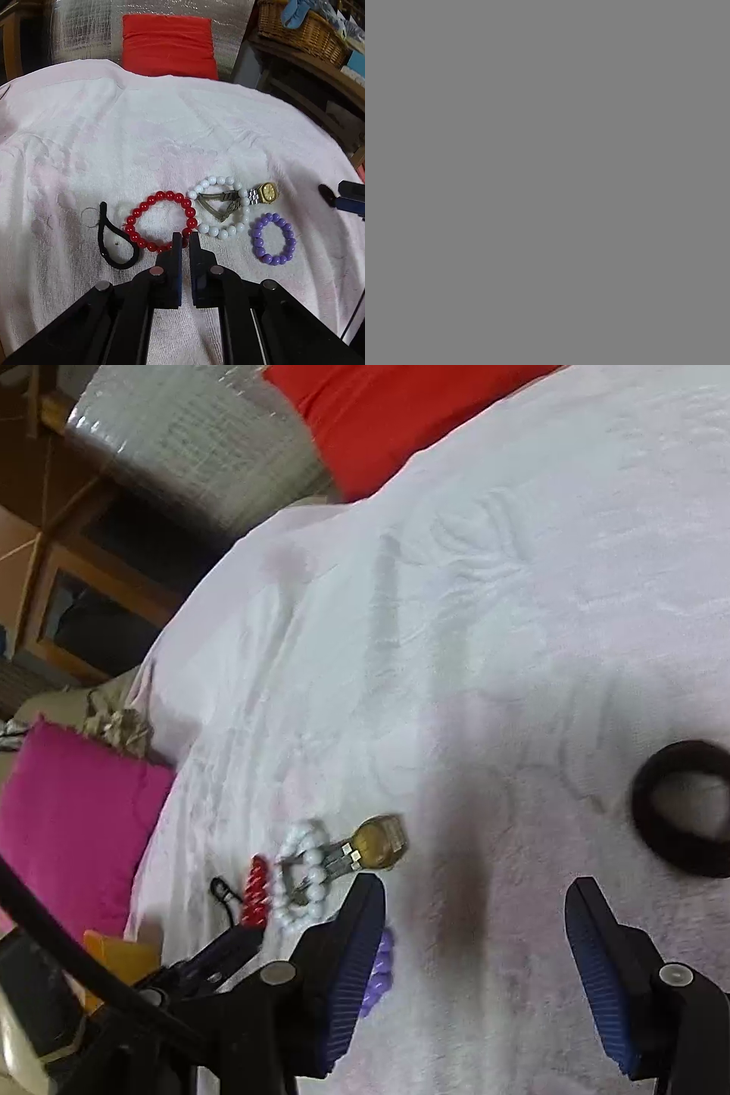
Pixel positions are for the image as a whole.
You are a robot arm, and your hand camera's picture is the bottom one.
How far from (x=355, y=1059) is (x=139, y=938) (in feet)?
1.427

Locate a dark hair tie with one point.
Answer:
(700,809)

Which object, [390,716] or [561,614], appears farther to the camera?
[390,716]

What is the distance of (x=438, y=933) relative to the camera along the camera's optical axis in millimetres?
170

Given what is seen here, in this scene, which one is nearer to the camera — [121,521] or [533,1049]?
[533,1049]

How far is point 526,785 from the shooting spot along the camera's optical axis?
0.552 ft

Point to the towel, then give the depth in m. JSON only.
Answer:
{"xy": [688, 570], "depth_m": 0.150}

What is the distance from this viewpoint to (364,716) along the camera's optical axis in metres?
0.272

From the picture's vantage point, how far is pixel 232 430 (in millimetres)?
791

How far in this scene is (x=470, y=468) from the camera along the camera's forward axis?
0.351 m

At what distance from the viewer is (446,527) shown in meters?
0.322

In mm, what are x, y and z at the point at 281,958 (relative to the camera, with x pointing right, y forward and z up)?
(-54, 246, -130)

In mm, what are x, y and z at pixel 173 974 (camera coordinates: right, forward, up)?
(-128, 244, -145)

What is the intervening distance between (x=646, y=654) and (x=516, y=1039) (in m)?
0.149

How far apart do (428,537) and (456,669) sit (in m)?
0.161

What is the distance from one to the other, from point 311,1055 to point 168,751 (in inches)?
28.96

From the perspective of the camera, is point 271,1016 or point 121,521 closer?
point 271,1016

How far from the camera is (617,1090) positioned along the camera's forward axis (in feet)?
0.302

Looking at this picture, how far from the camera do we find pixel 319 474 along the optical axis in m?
0.875
